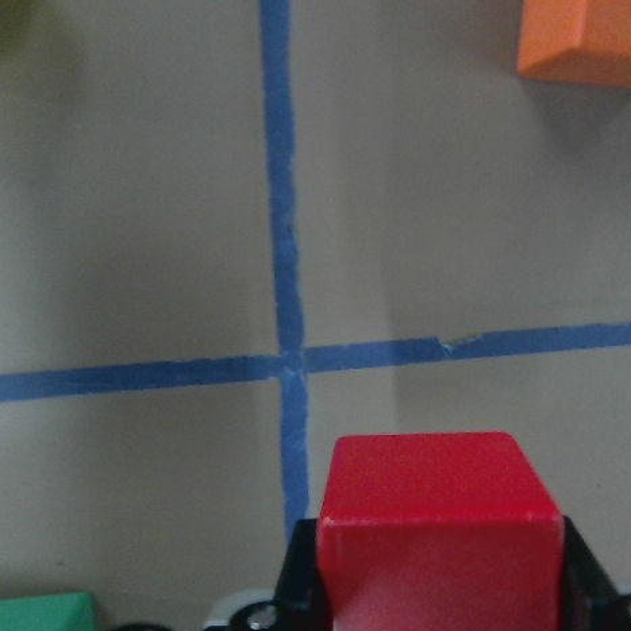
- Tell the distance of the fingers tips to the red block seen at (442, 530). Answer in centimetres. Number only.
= 2.7
